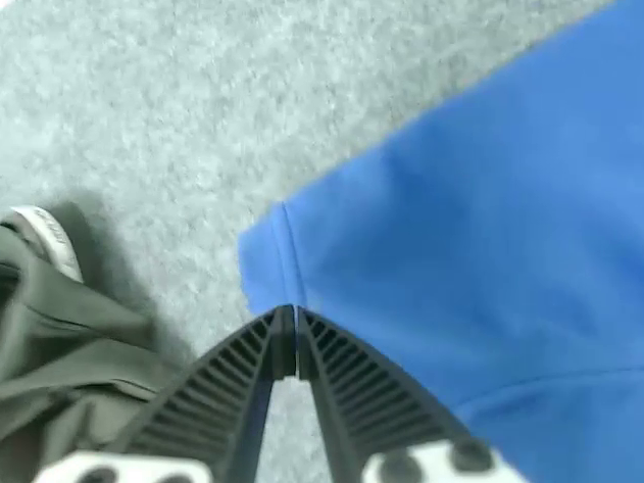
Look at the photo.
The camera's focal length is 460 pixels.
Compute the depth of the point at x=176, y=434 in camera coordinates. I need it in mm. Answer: 83
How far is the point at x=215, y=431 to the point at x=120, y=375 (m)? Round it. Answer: 0.14
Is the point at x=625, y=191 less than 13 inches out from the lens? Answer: Yes
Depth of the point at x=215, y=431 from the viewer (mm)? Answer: 85
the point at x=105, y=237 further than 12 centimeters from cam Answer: Yes
